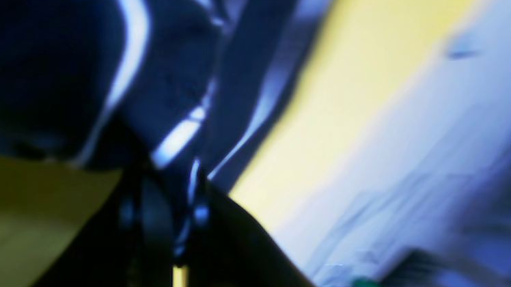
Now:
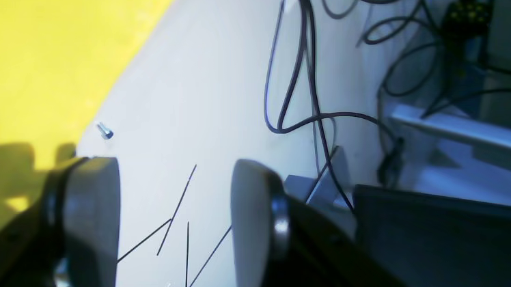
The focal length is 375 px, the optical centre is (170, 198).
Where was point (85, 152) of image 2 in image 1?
[436, 66]
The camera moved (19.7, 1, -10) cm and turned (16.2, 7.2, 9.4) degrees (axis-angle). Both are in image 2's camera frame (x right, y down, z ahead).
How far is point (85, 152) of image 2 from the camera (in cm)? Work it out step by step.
Match in image 1: (436, 66)
Lens distortion: small
Corrected for the turn = (436, 66) rotated by (-16.2, -7.2, -9.4) degrees = (343, 150)
Shift in x = 343 - 85 = 258 px
Pixels from centre = 343 - 170 = 173 px
Depth = (focal length × move right - pixels from centre × move ahead) / shift = (375 × 19.7 - 173 × (-10)) / 258 = (7387.5 - (-1730)) / 258 = 9117.5 / 258 = 35.3 cm
